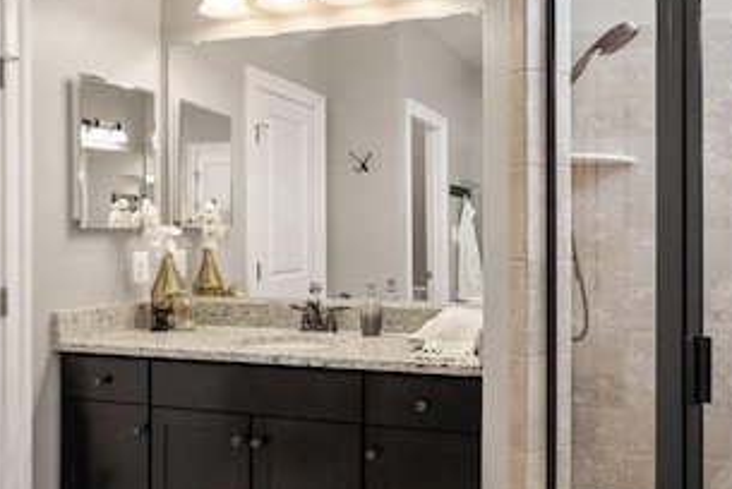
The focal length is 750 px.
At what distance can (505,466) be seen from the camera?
1894 mm

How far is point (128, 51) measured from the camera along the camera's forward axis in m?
2.99

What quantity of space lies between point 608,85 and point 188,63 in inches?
75.9

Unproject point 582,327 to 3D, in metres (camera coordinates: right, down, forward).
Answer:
(0.54, 0.20, 1.82)

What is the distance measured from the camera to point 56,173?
2.68 metres

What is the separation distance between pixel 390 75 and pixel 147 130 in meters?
1.01

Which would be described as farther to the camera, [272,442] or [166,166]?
[166,166]

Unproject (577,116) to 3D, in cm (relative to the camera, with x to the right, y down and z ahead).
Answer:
(53, -32, 181)

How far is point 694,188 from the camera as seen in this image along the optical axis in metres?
1.44

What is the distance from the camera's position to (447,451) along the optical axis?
2141 millimetres

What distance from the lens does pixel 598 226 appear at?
175 centimetres

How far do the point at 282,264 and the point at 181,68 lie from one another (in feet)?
3.06

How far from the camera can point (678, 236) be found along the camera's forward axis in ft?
4.74

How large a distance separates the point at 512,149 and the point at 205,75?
5.48 feet

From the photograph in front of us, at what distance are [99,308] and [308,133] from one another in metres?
1.01

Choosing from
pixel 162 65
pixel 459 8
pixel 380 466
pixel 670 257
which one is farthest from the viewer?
pixel 162 65

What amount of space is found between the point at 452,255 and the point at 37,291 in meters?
1.42

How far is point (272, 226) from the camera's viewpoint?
9.71 feet

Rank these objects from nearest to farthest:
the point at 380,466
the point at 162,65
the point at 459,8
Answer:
the point at 380,466, the point at 459,8, the point at 162,65

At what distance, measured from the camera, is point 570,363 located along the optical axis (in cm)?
182

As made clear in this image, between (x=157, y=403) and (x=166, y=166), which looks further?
(x=166, y=166)

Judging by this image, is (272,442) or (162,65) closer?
(272,442)

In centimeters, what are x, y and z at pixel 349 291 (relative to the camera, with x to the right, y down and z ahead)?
(-6, 17, 285)
